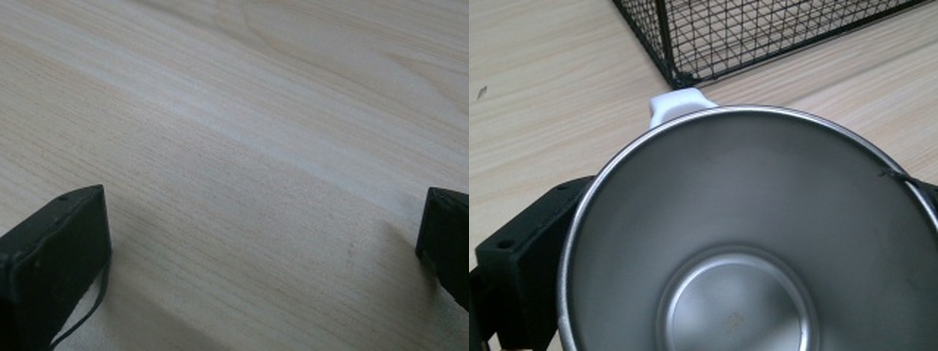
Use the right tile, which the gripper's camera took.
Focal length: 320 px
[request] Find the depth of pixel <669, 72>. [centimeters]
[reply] 25.0 centimeters
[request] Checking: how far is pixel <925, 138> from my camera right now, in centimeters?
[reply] 22.1 centimeters
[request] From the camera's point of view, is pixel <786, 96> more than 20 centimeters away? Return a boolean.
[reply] true
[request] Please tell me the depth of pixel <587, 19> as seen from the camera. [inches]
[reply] 13.3 inches
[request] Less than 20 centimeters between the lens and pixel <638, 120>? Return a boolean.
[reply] false
